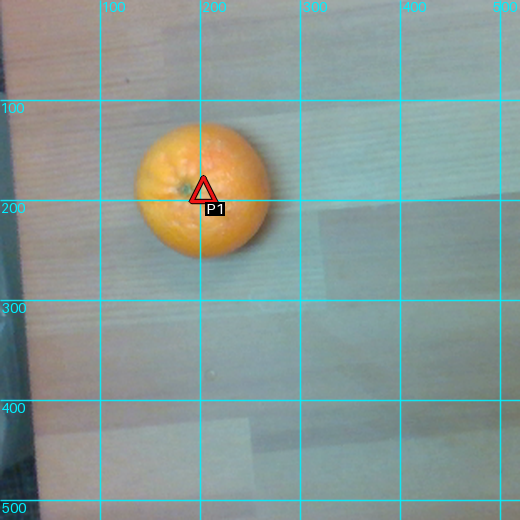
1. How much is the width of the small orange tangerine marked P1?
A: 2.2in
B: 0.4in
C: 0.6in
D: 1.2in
A
